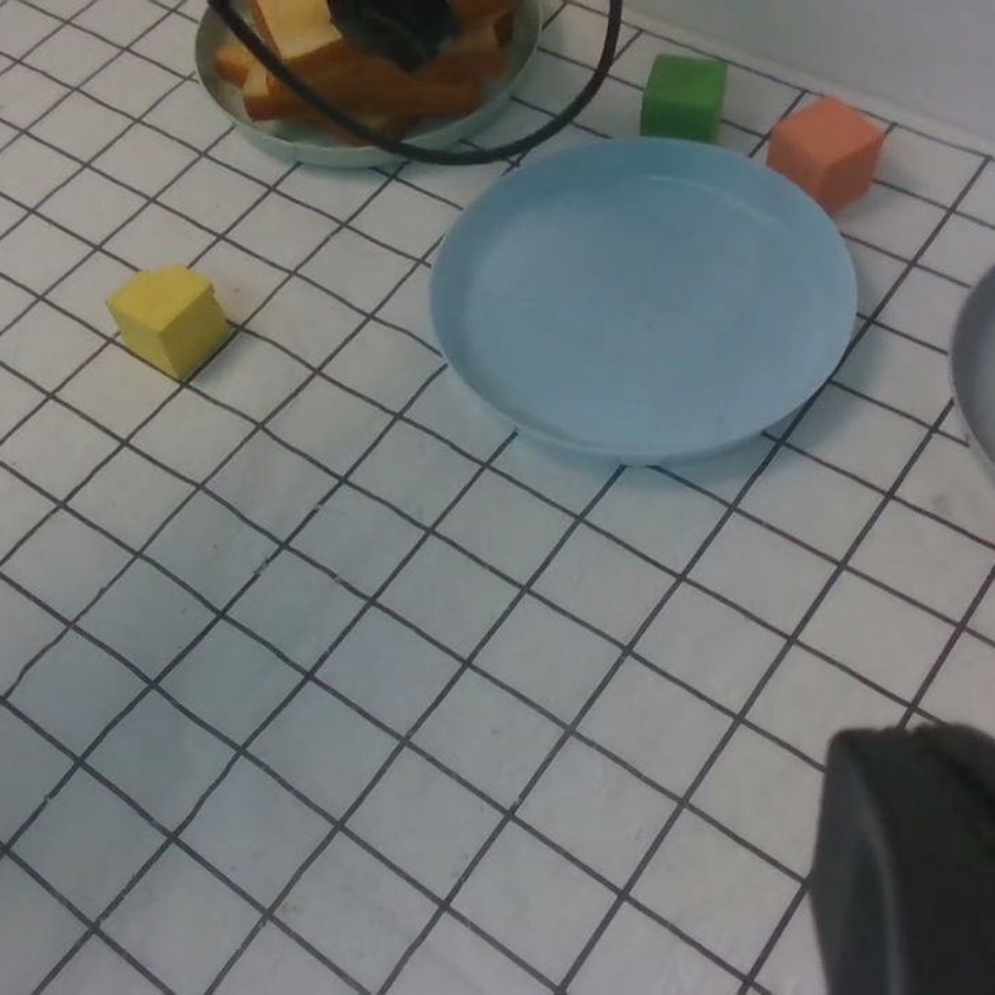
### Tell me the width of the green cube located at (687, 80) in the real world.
3.7 centimeters, roughly.

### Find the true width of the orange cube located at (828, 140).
I'd put it at 5.0 centimeters.

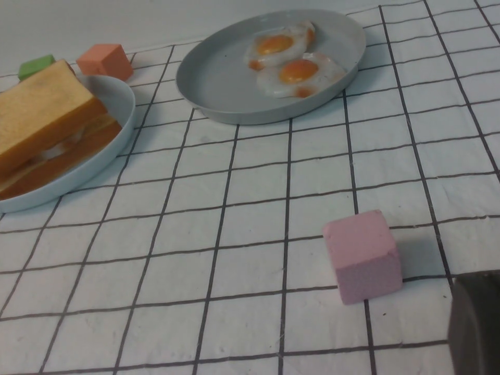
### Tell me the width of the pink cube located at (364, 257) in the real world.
3.4 centimeters, roughly.

